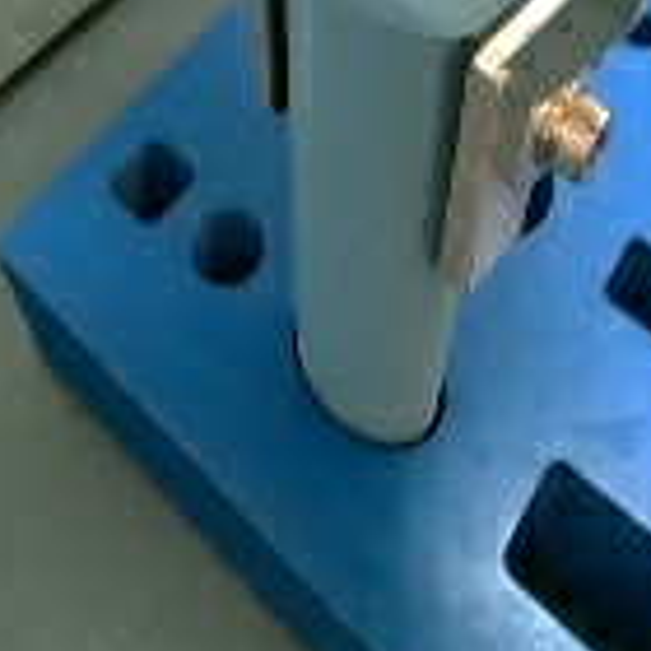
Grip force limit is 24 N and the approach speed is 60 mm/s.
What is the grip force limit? 24 N
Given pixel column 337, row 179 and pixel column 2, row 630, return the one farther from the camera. Pixel column 2, row 630
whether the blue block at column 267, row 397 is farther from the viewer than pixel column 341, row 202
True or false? True
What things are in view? A blue board with holes, a grey cylinder, a metal bracket, a bolt and a grey surface.
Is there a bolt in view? Yes, there is.
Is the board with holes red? No, the board with holes is blue.
